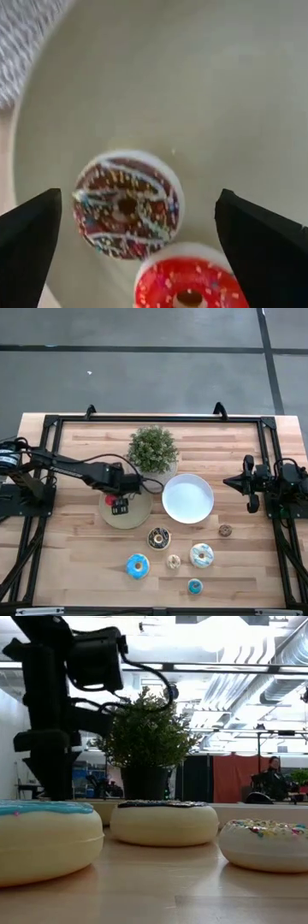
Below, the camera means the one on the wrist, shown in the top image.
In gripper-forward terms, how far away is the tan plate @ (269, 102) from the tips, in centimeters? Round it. 2 centimeters
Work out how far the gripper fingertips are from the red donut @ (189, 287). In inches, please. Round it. 2 inches
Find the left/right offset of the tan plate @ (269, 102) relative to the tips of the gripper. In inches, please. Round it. Right by 2 inches
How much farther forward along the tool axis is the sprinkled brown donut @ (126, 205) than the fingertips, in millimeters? 8 millimeters
